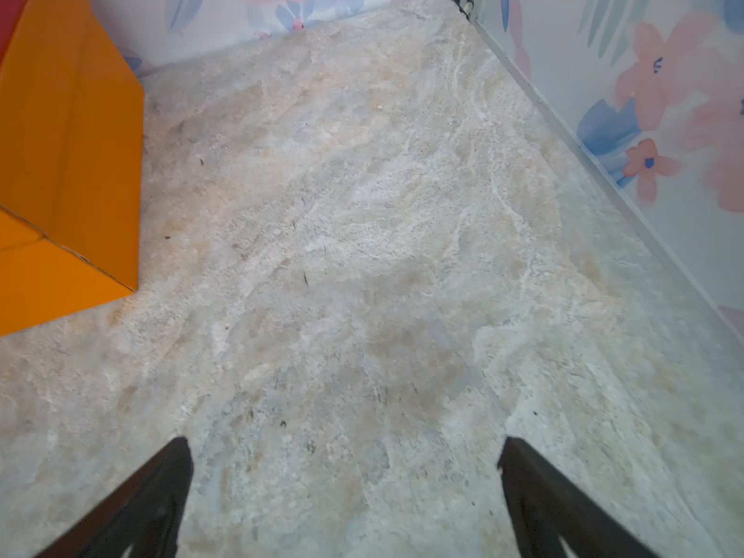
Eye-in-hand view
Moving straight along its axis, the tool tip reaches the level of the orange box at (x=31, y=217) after four inches.
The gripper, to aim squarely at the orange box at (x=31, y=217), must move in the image up.
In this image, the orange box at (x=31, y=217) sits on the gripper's left.
